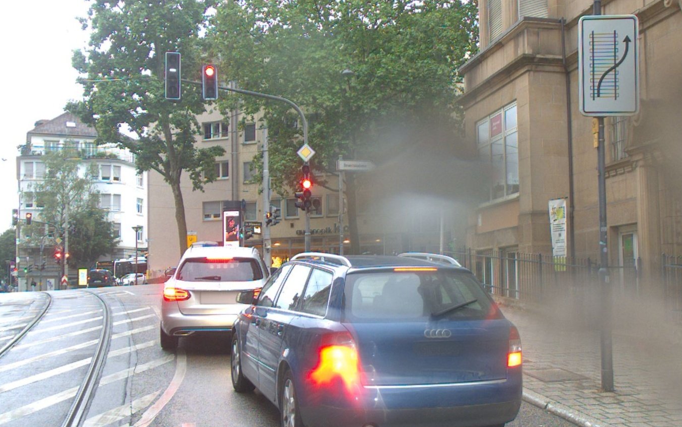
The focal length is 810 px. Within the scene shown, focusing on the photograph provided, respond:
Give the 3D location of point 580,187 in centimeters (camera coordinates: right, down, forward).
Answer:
(532, -54, 1801)

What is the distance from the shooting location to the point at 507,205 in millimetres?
19519

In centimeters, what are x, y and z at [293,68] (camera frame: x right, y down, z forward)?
(-265, -771, 4571)

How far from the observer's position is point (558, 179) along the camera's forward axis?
59.7 ft

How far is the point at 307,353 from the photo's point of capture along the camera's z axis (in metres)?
5.93

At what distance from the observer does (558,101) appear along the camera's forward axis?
1835 centimetres

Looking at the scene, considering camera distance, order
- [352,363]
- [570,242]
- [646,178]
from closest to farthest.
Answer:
1. [352,363]
2. [646,178]
3. [570,242]

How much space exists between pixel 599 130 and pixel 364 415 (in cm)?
1327

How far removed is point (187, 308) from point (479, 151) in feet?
39.4

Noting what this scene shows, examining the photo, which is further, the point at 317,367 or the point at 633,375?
the point at 633,375

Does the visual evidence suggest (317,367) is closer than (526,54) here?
Yes

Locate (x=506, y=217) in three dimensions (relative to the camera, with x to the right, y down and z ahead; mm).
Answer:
(3991, 93, 19525)

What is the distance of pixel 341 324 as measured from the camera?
5.64m

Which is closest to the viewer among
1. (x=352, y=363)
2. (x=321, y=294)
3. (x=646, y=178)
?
(x=352, y=363)

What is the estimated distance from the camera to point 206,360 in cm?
1082

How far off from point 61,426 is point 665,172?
1155 centimetres

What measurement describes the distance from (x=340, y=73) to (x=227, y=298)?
108 ft

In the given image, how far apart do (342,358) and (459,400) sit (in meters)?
0.84

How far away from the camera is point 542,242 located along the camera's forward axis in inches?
706

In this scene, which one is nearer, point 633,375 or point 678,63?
point 633,375

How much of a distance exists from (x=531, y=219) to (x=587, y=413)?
11074mm

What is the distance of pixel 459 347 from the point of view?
548 cm

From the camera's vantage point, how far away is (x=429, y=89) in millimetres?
42228
